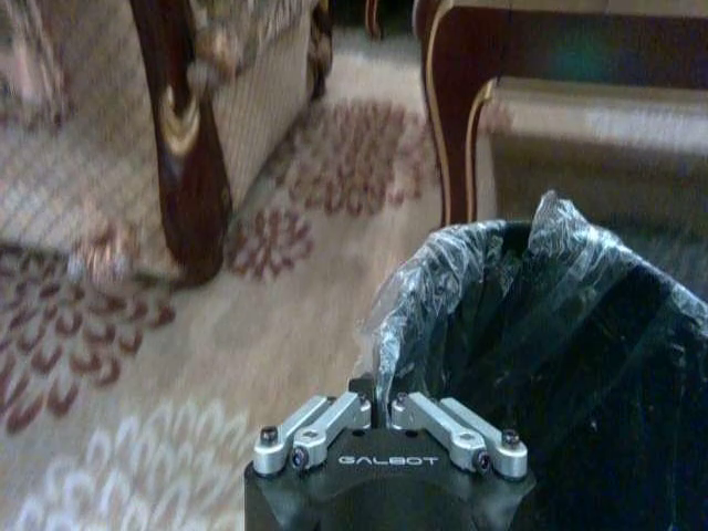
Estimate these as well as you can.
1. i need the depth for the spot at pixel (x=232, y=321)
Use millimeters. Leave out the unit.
686
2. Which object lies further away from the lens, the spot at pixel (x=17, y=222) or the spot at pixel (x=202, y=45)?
spot at pixel (x=17, y=222)
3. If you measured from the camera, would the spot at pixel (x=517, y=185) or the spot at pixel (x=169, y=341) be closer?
spot at pixel (x=169, y=341)
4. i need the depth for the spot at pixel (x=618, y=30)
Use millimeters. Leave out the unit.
474
